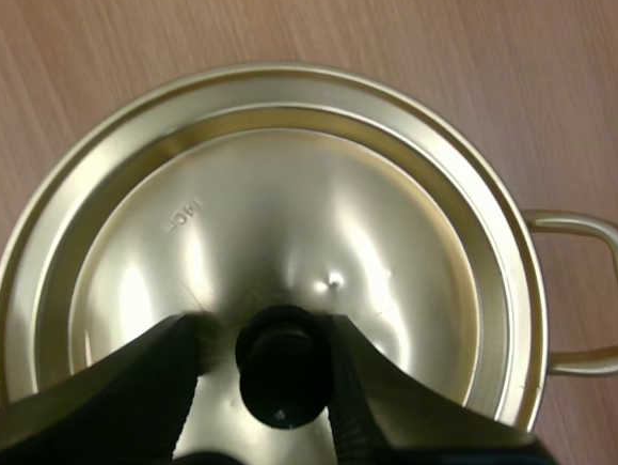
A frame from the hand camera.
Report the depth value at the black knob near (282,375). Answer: The black knob near (282,375) sits about 114 millimeters away.
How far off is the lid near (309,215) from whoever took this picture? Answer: Estimated at 135 millimeters.
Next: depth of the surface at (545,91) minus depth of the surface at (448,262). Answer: 66 millimeters behind.
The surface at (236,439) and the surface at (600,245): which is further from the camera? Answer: The surface at (600,245) is deeper.
